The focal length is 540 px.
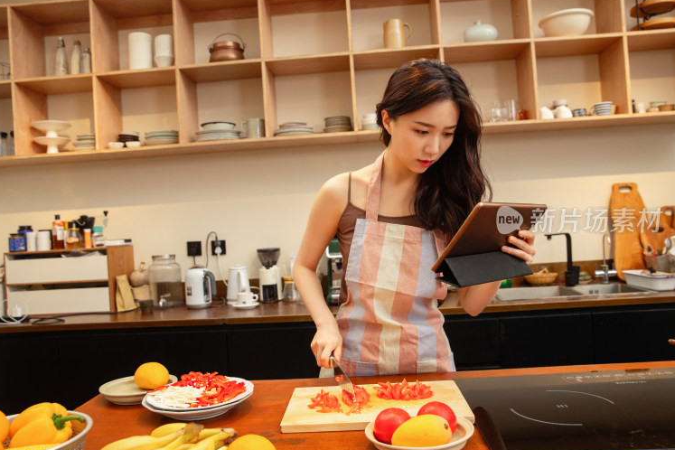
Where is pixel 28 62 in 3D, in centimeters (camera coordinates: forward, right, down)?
(323, -185, -97)

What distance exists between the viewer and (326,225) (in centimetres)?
165

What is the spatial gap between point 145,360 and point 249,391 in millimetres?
1642

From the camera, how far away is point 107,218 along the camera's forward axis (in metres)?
3.37

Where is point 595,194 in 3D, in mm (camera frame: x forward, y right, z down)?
(3210, 1524, -179)

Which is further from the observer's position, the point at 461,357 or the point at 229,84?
the point at 229,84

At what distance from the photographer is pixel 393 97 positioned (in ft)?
4.79

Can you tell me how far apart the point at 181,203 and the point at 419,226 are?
6.95 ft

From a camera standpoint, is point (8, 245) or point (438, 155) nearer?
point (438, 155)

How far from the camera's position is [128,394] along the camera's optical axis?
1.25 metres

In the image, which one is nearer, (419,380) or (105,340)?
(419,380)

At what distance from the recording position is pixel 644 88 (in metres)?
3.19

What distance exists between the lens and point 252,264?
10.9 ft

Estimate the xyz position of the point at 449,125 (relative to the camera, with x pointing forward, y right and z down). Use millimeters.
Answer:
(1415, 292, -260)

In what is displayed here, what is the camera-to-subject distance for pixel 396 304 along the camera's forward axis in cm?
156

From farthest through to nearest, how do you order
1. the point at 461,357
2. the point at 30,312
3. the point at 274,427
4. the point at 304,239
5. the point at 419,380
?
1. the point at 30,312
2. the point at 461,357
3. the point at 304,239
4. the point at 419,380
5. the point at 274,427

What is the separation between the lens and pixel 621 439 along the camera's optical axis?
0.96m

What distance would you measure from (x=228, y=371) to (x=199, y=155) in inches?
53.6

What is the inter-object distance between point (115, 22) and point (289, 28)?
1.08 metres

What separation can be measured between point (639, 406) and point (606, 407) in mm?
67

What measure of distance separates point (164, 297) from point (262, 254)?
60cm

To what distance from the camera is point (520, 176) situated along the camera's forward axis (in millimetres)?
3231

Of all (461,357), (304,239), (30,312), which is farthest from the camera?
(30,312)
